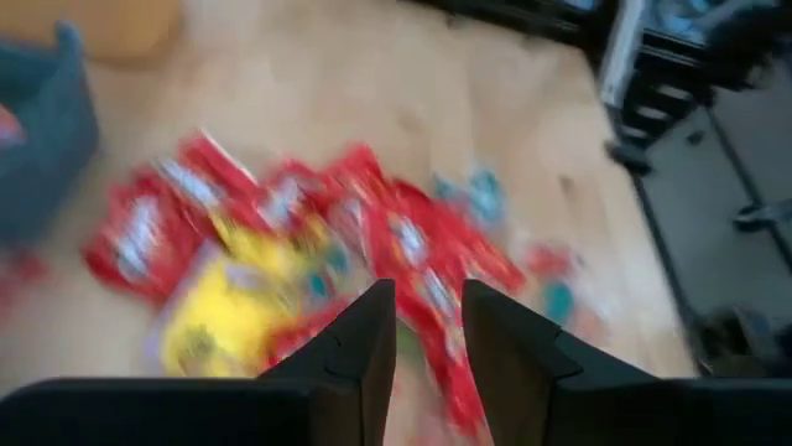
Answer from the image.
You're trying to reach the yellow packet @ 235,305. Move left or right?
left

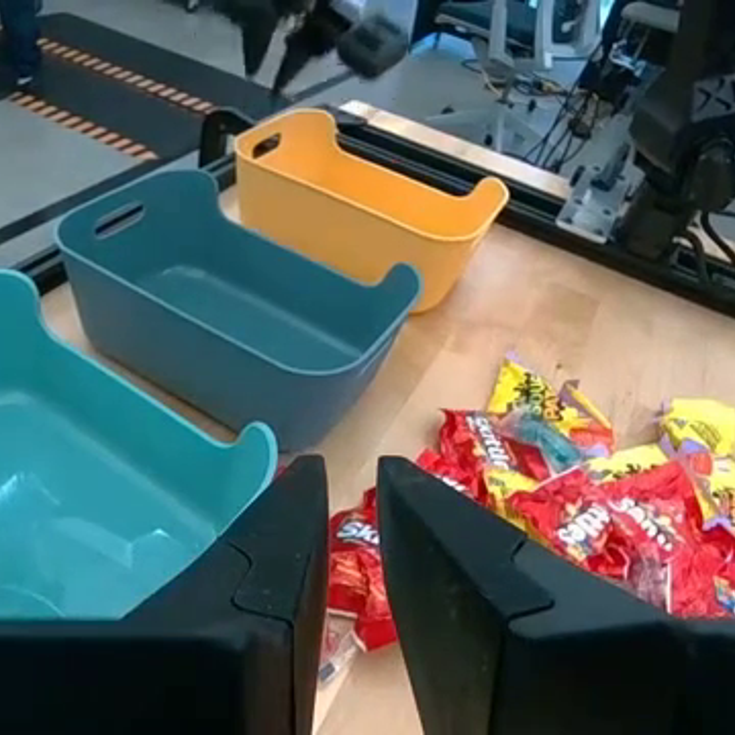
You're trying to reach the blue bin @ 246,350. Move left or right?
left

